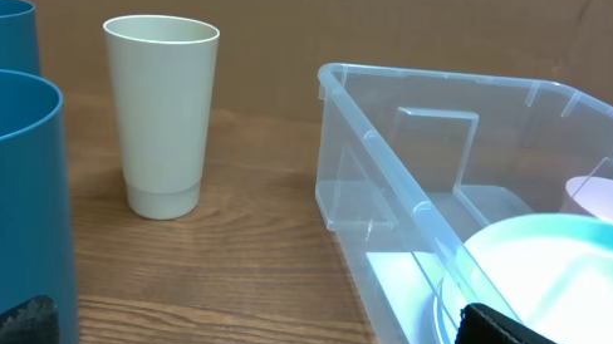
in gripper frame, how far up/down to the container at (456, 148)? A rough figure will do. 4 inches down
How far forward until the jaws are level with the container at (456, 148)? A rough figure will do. 13 inches
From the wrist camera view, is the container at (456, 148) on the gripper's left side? no
